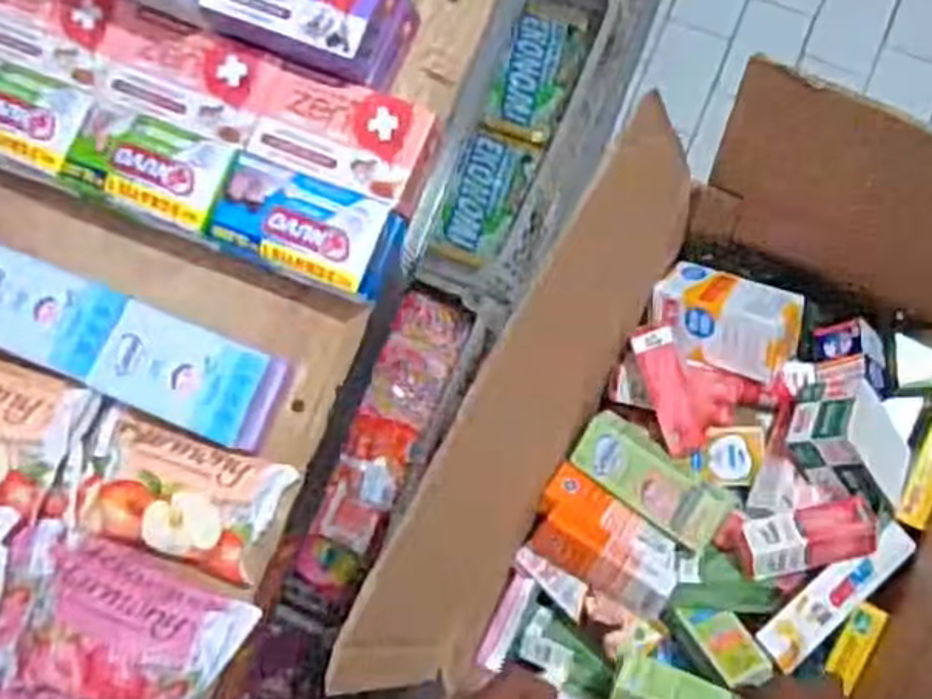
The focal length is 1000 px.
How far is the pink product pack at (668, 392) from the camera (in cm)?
73.6
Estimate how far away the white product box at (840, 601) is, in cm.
72.2
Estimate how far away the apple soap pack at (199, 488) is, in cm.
51.8
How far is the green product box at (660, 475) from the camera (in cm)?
72.9
